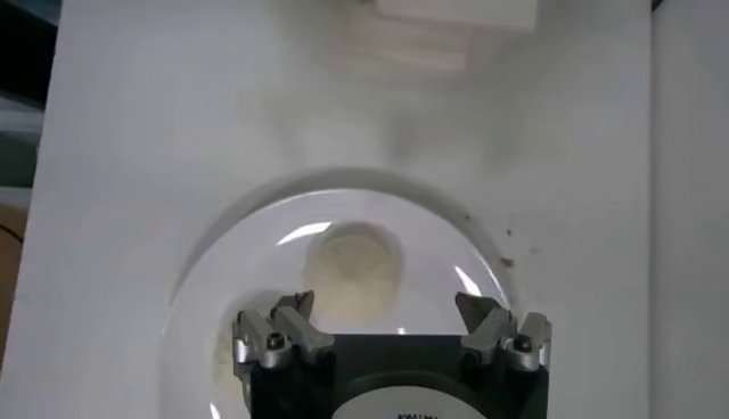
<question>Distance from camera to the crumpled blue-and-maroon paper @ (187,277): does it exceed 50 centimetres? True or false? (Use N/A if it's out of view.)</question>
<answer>N/A</answer>
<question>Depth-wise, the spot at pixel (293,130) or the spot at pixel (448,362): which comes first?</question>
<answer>the spot at pixel (448,362)</answer>
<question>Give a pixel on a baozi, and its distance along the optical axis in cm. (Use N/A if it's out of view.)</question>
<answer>(353,264), 34.5 centimetres</answer>
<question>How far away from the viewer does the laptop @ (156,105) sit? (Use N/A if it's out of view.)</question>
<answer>N/A</answer>
